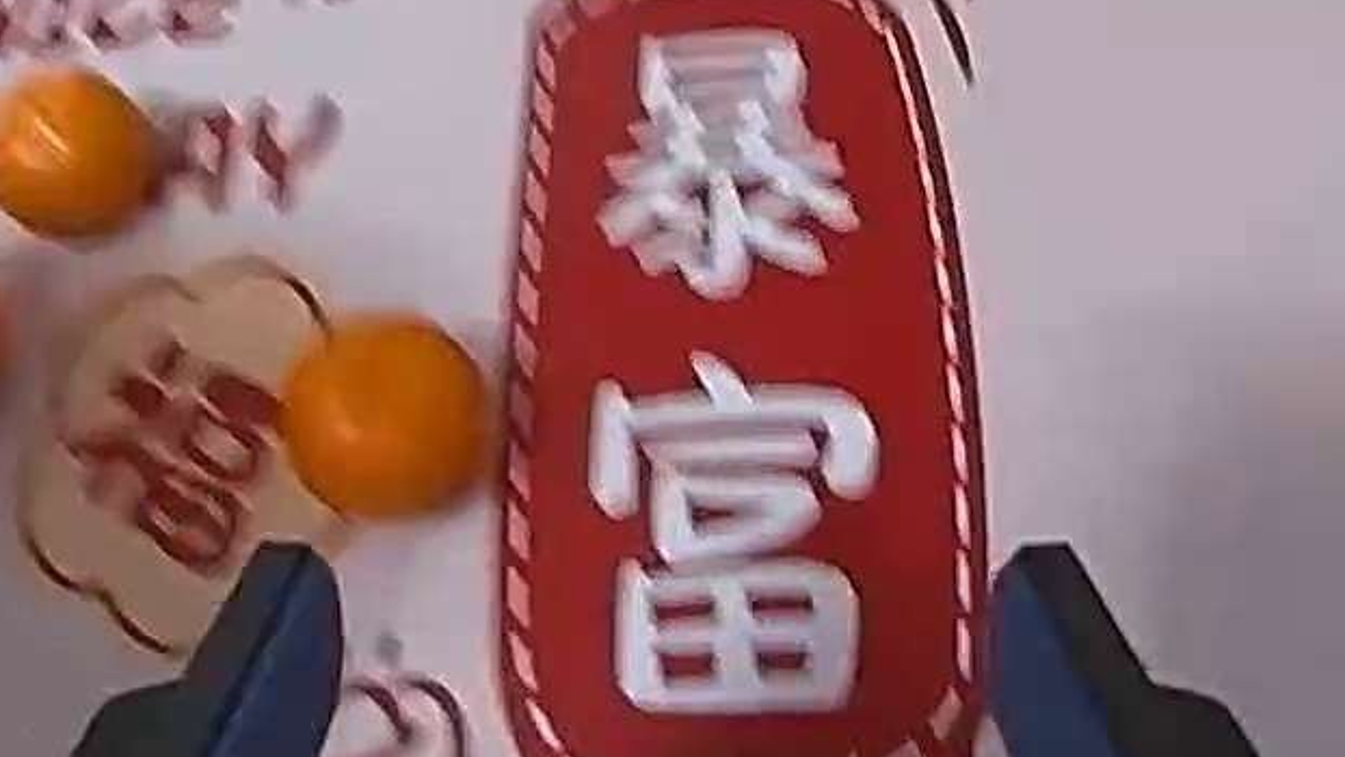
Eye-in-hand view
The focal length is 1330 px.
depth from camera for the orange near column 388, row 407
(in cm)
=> The orange near column 388, row 407 sits about 23.5 cm away.
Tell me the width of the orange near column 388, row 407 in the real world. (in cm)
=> Just about 3.8 cm.
